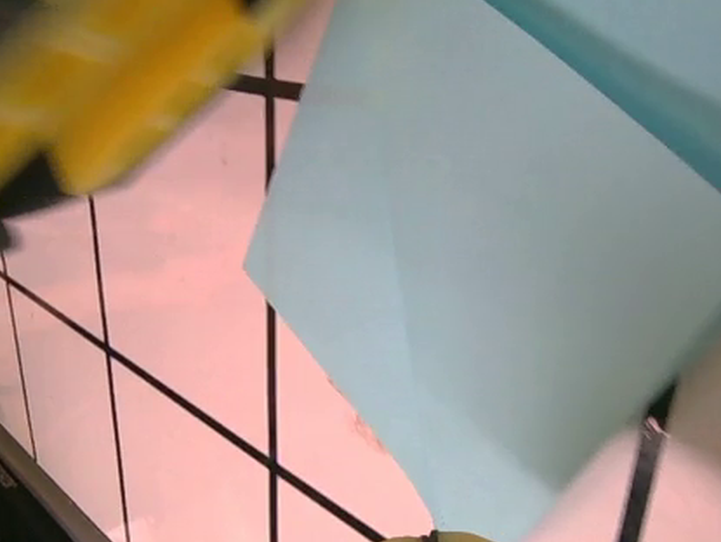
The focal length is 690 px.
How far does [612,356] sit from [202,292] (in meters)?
0.125

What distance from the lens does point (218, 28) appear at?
4.24 inches

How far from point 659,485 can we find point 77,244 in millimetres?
218

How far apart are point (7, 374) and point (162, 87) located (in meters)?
0.304

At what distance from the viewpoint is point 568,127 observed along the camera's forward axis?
0.349 feet

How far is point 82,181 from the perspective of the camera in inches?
4.55

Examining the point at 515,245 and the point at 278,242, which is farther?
the point at 278,242

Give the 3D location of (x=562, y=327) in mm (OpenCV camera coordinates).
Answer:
(34, 10, 114)

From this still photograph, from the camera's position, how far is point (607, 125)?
4.01 inches

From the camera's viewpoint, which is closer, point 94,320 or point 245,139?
point 245,139

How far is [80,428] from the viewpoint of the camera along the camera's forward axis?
0.983 ft

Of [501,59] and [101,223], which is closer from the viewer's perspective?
[501,59]

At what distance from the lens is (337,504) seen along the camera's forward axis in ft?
0.565

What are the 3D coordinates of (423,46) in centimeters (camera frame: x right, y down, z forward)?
(1.1, -4.0, 12.5)

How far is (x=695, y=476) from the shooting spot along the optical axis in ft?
0.330

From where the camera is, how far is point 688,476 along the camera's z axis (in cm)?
10.1

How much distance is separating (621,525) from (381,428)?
5.8 centimetres

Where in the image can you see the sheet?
(556, 226)
